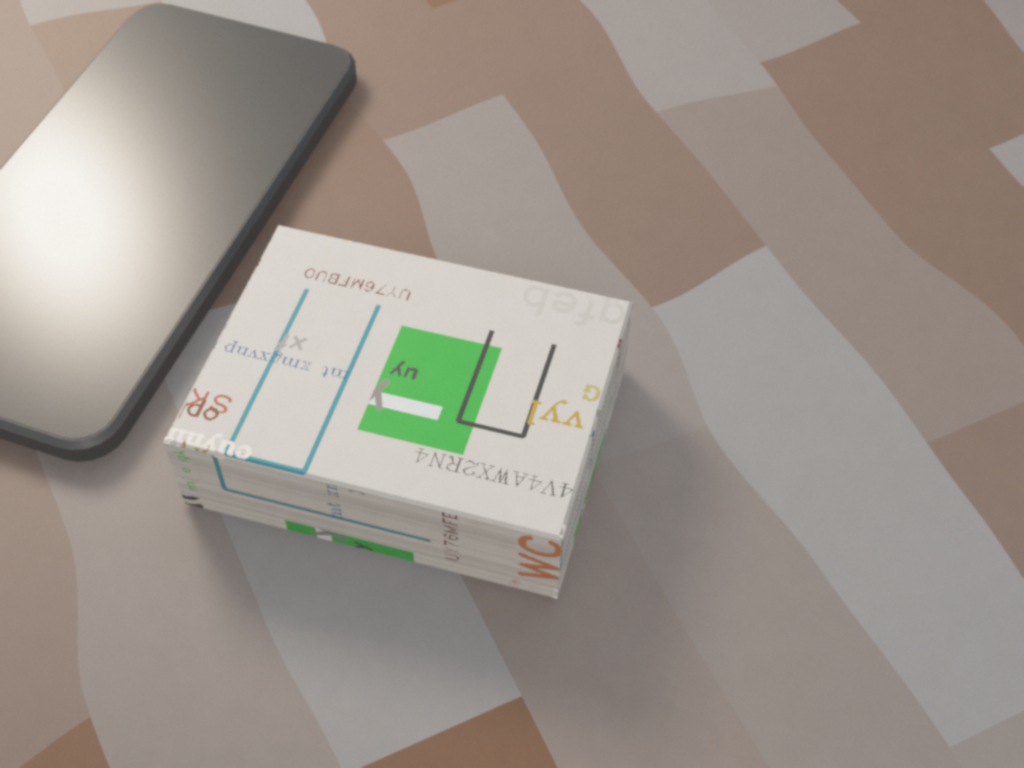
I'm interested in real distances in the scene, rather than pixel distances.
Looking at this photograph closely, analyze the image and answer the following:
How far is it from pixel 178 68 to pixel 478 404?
15.9 centimetres

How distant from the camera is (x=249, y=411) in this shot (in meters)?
0.29

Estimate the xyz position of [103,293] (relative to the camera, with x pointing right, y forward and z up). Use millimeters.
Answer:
(-102, 333, 22)

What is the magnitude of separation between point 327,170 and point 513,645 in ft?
0.50

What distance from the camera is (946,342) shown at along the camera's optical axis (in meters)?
0.34

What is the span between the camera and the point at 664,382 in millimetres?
328

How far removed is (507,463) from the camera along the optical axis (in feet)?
0.93

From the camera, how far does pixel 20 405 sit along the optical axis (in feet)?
1.02

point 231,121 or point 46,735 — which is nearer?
point 46,735

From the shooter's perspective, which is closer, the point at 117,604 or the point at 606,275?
the point at 117,604

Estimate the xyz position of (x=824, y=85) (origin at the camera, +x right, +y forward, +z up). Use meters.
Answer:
(0.092, 0.394, 0.088)

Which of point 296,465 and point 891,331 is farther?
point 891,331

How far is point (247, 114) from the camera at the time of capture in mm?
372

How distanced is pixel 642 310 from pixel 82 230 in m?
0.15

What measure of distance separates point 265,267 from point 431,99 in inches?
3.90

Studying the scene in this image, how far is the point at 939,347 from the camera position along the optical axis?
33.5 centimetres

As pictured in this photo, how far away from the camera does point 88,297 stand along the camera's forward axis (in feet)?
1.09
